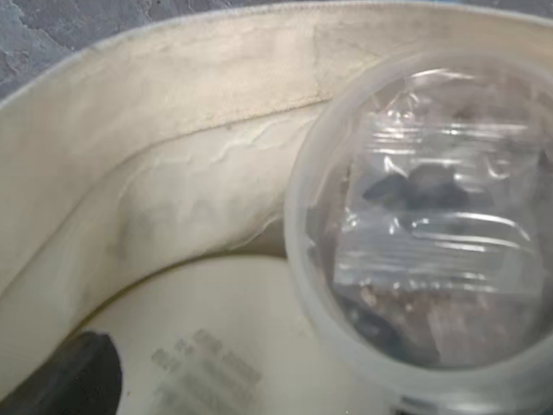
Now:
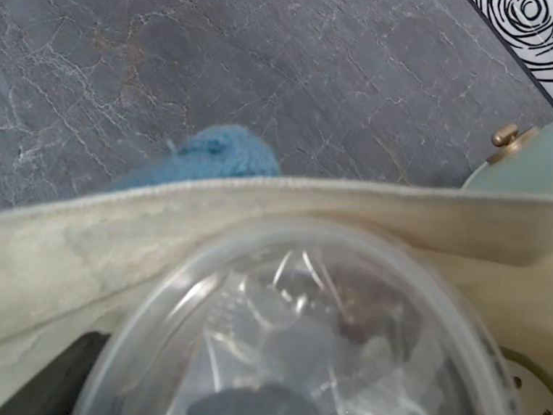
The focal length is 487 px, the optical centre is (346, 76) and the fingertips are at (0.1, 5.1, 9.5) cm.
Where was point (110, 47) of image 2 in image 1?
out of view
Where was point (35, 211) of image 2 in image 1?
[303, 4]
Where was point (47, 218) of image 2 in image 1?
[309, 11]
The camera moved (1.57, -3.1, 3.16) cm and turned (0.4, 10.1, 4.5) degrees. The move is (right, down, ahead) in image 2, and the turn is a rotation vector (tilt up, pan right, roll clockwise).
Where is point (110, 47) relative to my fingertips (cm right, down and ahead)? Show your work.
In image 1: out of view, so can't triangulate
Depth ≈ 29.9 cm
Right of the camera = (x - centre x) · depth / focal length = (110 - 346) · 29.9 / 487 = -14.5 cm
Down from the camera = (y - centre y) · depth / focal length = (47 - 76) · 29.9 / 487 = -1.8 cm
From the fingertips = (right, down, depth) - fingertips = (-14.5, -1.8, 29.9) - (0.1, 5.1, 9.5) = (-14.6, -6.9, 20.4) cm
Is that point where the fingertips would close? no
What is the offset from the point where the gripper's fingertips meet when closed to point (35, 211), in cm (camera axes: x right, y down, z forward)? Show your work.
In image 1: (303, 4)
Lens distortion: small, but non-square pixels can throw off triangulation
Depth ≈ 7.6 cm
Right of the camera = (x - centre x) · depth / focal length = (35 - 346) · 7.6 / 487 = -4.9 cm
Down from the camera = (y - centre y) · depth / focal length = (211 - 76) · 7.6 / 487 = 2.1 cm
From the fingertips = (right, down, depth) - fingertips = (-4.9, 2.1, 7.6) - (0.1, 5.1, 9.5) = (-5.0, -3.0, -1.9) cm
Is that point where the fingertips would close? no
